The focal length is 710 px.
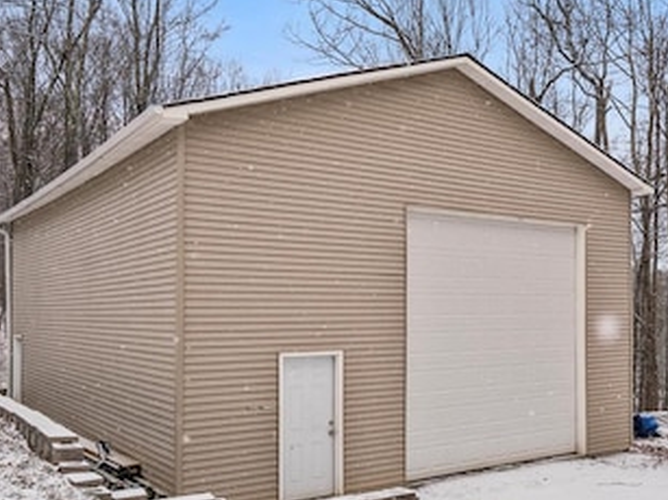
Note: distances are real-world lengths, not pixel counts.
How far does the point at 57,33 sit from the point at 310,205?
16.8m

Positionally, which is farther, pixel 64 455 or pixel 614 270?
pixel 614 270

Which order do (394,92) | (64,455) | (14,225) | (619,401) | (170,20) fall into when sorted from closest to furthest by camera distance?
1. (64,455)
2. (394,92)
3. (619,401)
4. (14,225)
5. (170,20)

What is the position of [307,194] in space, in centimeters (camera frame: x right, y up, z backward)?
(-29, 64, -854)

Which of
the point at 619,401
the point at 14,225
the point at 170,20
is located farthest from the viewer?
the point at 170,20

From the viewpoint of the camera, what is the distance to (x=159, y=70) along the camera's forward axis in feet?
77.2

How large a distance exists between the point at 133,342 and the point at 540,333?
5.80 m

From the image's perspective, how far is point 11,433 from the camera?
8825 mm

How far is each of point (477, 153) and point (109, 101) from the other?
58.3 ft

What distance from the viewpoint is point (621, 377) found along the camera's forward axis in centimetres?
1123

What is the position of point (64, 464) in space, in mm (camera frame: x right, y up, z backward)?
(-2719, -2189, -7317)

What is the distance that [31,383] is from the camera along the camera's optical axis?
1351cm

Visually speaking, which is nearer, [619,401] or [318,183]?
[318,183]

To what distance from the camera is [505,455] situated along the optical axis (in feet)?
32.8

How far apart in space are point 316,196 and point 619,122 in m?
14.6

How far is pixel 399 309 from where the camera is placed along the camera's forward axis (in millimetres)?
9145

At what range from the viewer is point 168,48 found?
2371 cm

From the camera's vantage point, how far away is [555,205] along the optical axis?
10.7 metres

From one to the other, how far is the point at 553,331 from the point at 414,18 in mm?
12625

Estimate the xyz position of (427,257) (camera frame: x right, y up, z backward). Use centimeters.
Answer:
(128, -11, -949)

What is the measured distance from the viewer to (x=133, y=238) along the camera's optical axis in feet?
29.8

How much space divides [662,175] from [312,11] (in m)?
10.7

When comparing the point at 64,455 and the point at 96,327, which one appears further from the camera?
the point at 96,327
